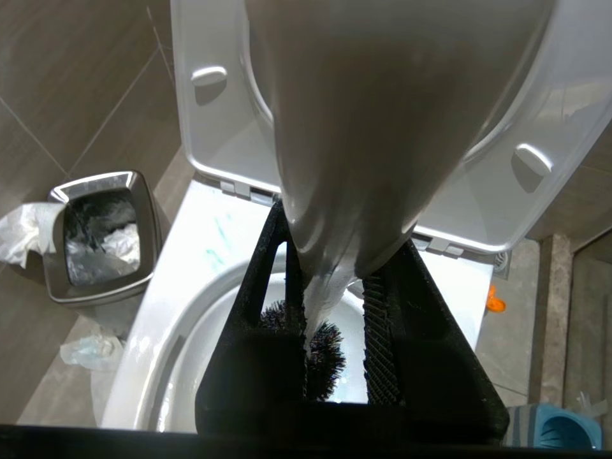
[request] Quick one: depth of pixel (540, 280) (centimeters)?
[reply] 95.3 centimeters
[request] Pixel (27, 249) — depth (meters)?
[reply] 0.625 meters
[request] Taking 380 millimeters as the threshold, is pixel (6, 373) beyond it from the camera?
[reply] yes
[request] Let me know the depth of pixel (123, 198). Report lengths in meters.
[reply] 0.722 meters
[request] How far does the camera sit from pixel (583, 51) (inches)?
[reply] 10.8 inches
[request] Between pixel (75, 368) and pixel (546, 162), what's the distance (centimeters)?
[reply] 90.6 centimeters
